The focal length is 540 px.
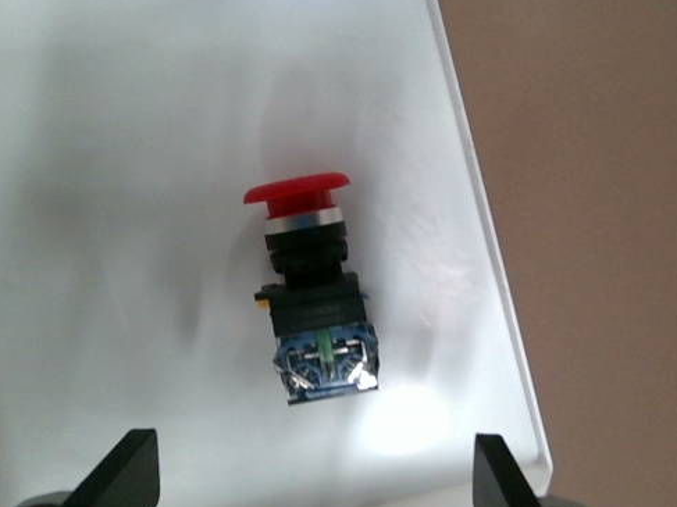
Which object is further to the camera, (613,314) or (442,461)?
(613,314)

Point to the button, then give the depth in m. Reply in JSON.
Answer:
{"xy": [312, 297], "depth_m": 0.186}

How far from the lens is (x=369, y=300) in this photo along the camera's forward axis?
21.3 cm

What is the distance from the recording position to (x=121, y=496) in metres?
0.128

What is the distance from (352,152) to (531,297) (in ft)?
0.657

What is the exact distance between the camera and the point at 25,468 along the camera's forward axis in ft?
0.705

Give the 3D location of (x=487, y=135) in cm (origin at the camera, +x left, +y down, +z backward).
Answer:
(-9.9, -7.8, -35.3)

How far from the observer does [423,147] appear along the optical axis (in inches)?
8.31

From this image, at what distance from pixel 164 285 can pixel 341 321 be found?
76 millimetres

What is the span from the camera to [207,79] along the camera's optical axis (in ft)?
0.699

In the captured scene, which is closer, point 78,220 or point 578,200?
point 78,220

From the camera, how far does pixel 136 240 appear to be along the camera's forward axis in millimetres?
214

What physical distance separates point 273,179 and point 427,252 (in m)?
0.067

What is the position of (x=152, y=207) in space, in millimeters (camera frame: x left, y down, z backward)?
(73, -18, -214)

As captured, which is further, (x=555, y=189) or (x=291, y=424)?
(x=555, y=189)

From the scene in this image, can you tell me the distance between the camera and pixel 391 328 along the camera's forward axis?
0.213 meters

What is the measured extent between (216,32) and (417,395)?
0.539ft

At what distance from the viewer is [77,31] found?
8.40 inches
